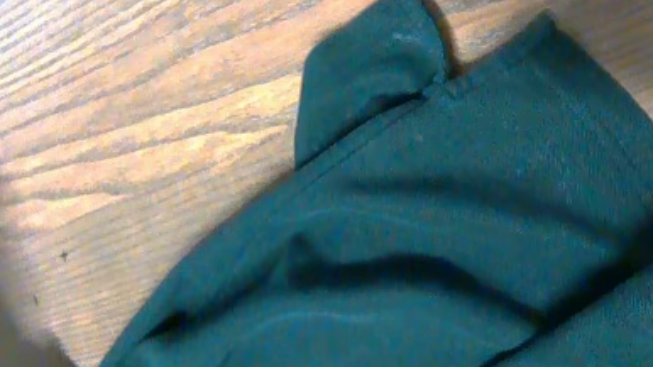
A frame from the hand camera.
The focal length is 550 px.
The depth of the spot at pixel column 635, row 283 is 181 mm.
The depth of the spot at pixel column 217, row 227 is 276 mm.
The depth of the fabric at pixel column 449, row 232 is 218 mm.
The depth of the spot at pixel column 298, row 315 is 248 mm.
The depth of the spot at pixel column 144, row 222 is 297 mm.
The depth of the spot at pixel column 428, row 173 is 221 mm.
